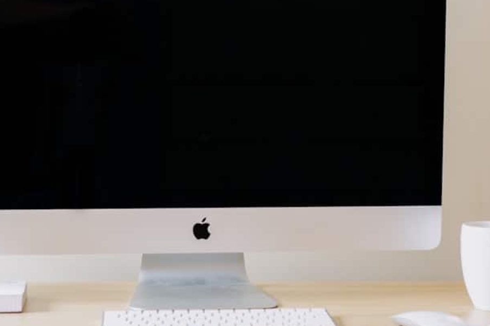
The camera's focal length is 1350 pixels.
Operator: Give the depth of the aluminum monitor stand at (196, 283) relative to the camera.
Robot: Measured from the camera, the aluminum monitor stand at (196, 283) is 178.0 centimeters away.
